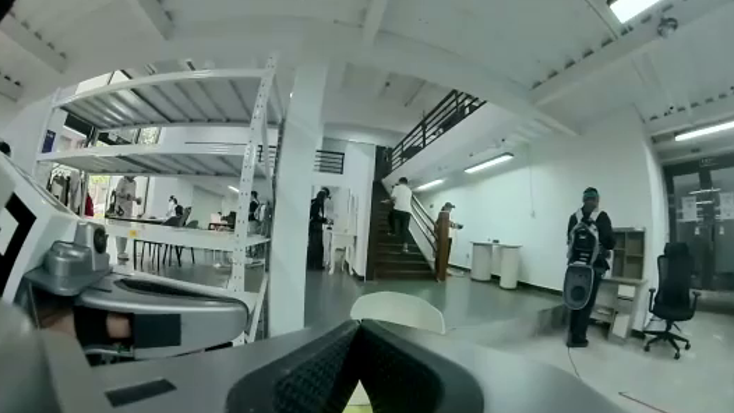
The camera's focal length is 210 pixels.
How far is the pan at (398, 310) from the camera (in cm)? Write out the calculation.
Real span: about 30.9 cm
Opposite edges: (354, 302), (443, 316)
Span in pixels = sqrt((443 - 354)^2 + (316 - 302)^2) = 90 px
Distance = focal length * real span / span in pixels = 210 * 30.9 / 90 = 72.1 cm
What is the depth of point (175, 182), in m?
5.970
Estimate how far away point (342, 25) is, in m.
1.454
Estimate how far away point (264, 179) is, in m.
1.355
